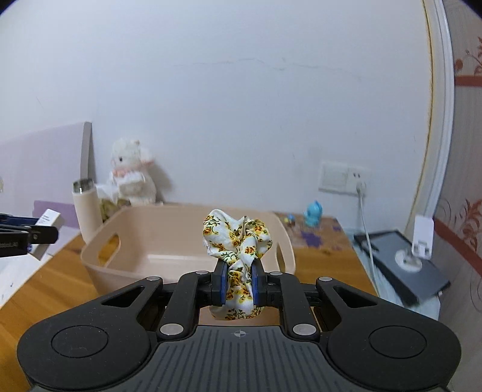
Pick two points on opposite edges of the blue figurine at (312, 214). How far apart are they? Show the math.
Actual size ≈ 7.2 cm
Edge pixels: (306, 225), (320, 204)
Size in pixels = √((320 − 306)² + (225 − 204)²) = 25 px
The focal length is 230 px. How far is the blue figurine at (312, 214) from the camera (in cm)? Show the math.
Distance from the camera = focal length × actual size / size in pixels = 230 × 7.2 / 25 = 66.2 cm
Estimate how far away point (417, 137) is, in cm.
54.6
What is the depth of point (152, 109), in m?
0.60
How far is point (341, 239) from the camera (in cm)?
56.7
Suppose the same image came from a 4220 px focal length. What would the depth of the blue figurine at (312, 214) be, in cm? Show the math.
Distance from the camera = focal length × actual size / size in pixels = 4220 × 7.2 / 25 = 1215.4 cm
